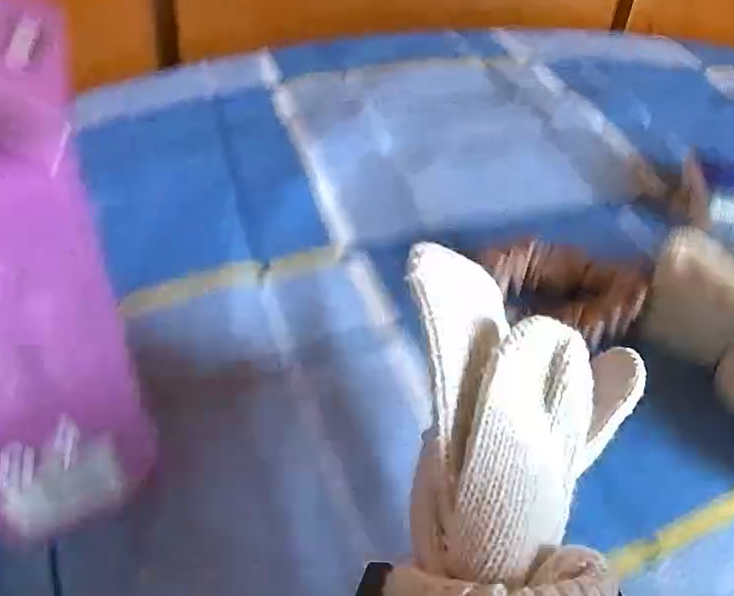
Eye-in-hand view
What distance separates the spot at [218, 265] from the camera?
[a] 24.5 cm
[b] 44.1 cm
a

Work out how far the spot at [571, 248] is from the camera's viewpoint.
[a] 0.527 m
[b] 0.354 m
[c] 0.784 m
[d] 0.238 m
d

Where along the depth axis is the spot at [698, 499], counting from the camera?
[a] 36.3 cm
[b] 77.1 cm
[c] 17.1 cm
c

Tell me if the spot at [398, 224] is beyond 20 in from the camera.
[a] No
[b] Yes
a

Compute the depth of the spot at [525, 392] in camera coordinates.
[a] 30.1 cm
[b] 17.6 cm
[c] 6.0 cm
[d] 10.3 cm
d

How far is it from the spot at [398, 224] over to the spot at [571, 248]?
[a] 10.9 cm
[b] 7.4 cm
b

